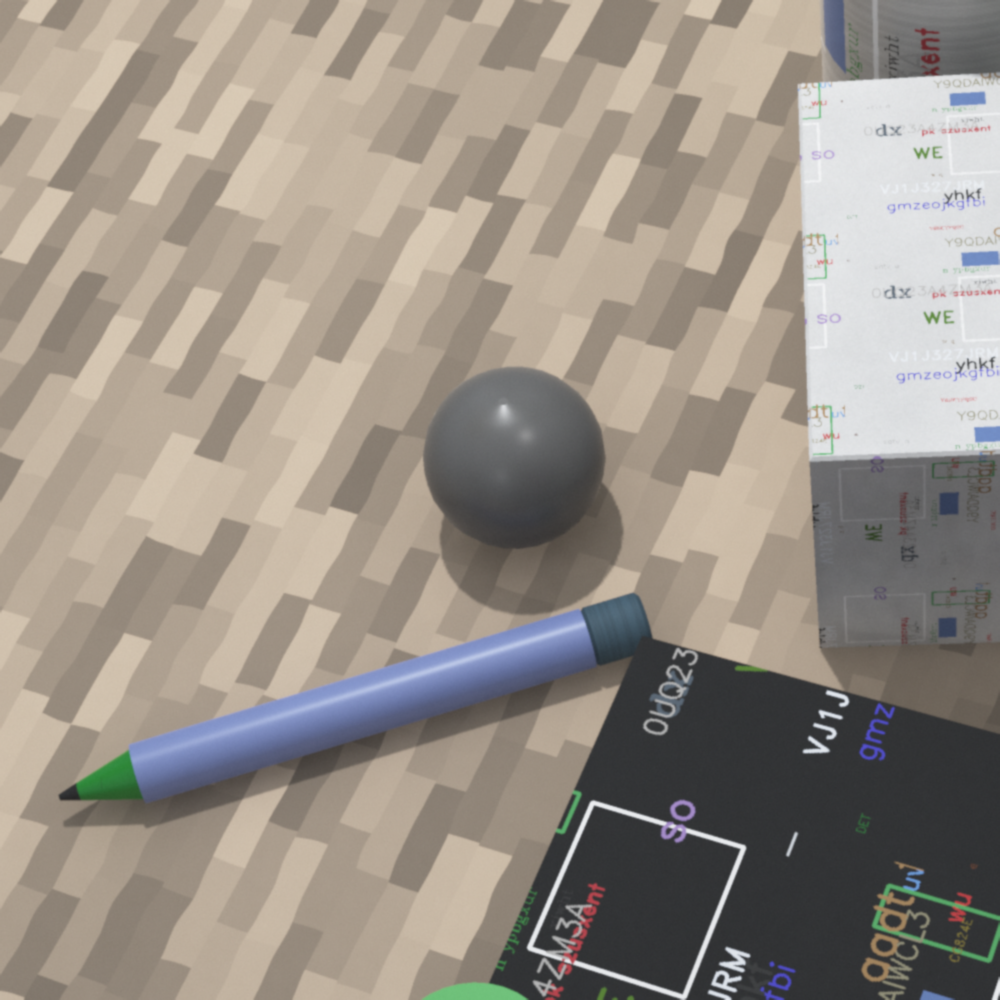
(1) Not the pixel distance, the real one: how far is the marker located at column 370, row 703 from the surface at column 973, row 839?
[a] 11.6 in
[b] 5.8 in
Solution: b
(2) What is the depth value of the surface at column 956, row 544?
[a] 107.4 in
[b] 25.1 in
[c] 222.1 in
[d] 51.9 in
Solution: b
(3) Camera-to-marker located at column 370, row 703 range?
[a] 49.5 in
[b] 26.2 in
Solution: b
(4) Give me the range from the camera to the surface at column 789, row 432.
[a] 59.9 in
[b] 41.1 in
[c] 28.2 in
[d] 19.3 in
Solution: c
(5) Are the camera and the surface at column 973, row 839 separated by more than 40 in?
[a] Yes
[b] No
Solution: b
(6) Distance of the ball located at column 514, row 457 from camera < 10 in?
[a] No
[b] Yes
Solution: a
